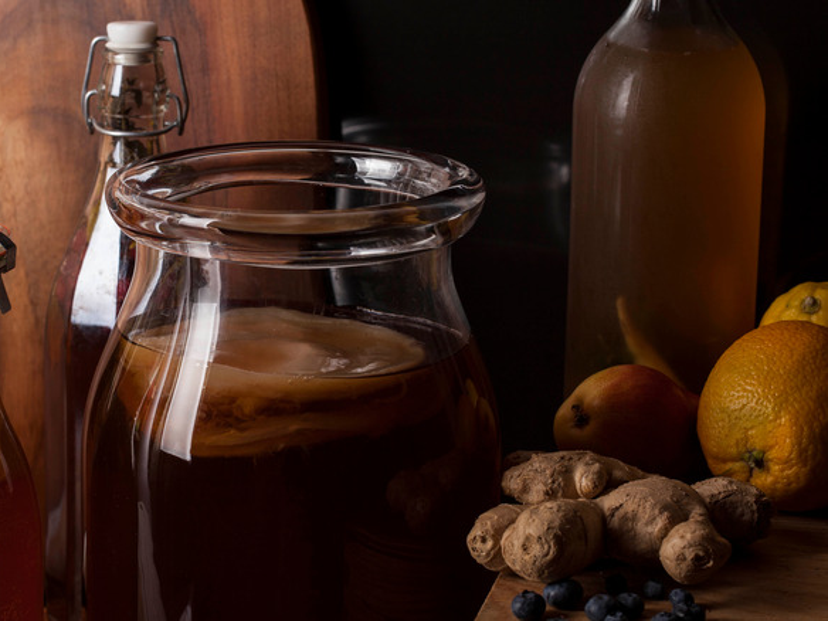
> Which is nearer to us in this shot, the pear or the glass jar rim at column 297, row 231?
The glass jar rim
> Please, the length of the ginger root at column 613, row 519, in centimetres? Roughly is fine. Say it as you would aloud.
Twelve centimetres
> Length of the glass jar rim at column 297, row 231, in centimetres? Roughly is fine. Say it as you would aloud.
Fifteen centimetres
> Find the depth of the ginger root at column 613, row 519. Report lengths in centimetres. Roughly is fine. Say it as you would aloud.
Seventy-seven centimetres
